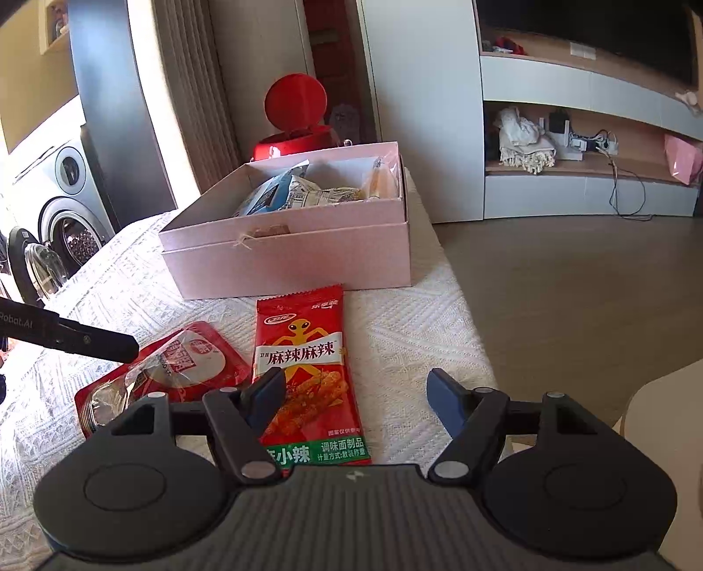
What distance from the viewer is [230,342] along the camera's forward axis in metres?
0.219

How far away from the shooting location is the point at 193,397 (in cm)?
15.5

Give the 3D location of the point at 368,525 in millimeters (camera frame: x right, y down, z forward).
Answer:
(2, 36, 43)

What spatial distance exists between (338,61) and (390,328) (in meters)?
1.516

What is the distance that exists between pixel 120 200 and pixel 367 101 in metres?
1.024

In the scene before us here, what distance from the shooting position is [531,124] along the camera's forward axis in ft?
4.103

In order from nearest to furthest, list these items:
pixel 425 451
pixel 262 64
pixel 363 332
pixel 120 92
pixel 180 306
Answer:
1. pixel 425 451
2. pixel 363 332
3. pixel 180 306
4. pixel 120 92
5. pixel 262 64

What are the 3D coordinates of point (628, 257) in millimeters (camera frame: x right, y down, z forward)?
(1236, -179, 1097)

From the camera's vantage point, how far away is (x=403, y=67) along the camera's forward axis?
1.028 m

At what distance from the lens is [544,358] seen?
32.48 inches

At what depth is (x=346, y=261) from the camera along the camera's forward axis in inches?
9.01

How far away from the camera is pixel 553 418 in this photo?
0.069m

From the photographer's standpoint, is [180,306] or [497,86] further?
[497,86]

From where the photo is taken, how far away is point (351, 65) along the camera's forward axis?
1247 mm

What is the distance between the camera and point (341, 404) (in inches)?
6.15

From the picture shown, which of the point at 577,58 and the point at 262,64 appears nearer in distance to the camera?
the point at 262,64

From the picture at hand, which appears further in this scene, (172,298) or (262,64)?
(262,64)

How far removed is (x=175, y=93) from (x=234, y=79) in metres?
0.388

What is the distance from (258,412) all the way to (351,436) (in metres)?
0.060

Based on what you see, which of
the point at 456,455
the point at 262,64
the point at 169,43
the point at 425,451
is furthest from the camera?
the point at 262,64

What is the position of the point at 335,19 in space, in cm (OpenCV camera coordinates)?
(-8.9, -128.1, 111.4)

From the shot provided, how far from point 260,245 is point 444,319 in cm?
13.6

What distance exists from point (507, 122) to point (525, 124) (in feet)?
0.341
